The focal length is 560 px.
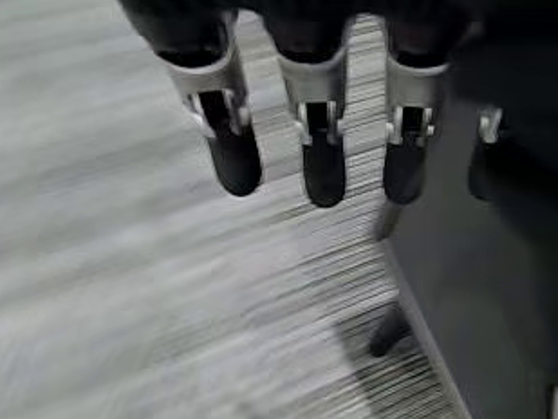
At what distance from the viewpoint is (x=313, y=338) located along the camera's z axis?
646mm

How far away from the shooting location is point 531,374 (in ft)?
1.134

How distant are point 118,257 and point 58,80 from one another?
0.262 m

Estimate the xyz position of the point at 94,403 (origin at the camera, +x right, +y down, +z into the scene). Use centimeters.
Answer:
(-19.4, 20.7, 61.9)

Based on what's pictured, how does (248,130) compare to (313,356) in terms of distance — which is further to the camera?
(313,356)

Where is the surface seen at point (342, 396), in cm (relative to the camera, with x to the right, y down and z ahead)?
(6.6, 21.0, 61.1)

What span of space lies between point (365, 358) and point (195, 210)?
0.277 metres

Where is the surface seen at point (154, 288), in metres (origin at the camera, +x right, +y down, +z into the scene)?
(-0.143, 0.094, 0.685)

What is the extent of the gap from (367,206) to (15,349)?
42.8cm

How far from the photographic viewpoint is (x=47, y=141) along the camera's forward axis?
785 millimetres

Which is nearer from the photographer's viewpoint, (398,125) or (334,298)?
(398,125)

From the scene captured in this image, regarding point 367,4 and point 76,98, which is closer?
point 367,4

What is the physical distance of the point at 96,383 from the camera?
0.630m

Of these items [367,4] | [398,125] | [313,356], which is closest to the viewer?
[367,4]

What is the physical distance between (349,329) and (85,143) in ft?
1.312

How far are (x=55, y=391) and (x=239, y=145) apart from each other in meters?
0.548

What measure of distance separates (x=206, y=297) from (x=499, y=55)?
25.00 inches

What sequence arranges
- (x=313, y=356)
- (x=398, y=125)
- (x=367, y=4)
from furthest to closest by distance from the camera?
(x=313, y=356) > (x=398, y=125) > (x=367, y=4)

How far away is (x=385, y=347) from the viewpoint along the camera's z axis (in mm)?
626

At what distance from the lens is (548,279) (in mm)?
75

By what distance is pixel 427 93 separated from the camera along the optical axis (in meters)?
0.144

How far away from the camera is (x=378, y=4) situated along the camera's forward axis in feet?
0.253

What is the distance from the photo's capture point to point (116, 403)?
0.618 metres
